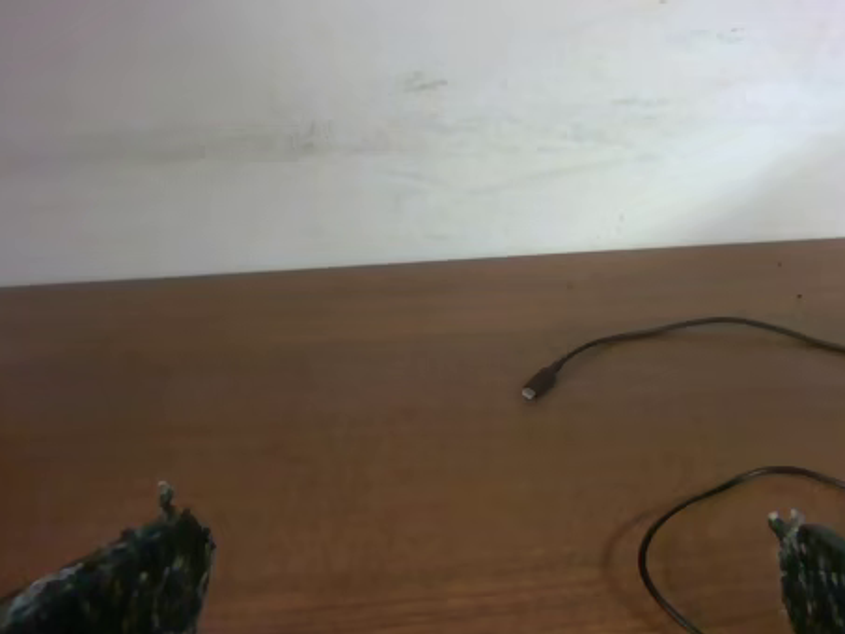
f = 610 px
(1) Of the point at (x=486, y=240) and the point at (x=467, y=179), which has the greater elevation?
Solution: the point at (x=467, y=179)
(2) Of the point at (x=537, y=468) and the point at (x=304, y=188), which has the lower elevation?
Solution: the point at (x=537, y=468)
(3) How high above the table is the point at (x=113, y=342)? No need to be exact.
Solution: about 0 cm
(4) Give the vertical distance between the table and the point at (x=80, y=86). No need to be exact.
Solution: about 19 cm
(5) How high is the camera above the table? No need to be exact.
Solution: about 25 cm
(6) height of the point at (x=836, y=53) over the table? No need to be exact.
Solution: about 18 cm
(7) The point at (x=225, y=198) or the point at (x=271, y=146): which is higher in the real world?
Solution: the point at (x=271, y=146)
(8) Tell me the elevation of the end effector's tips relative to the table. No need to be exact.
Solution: about 17 cm
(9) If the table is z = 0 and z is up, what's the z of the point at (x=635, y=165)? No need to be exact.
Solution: about 9 cm
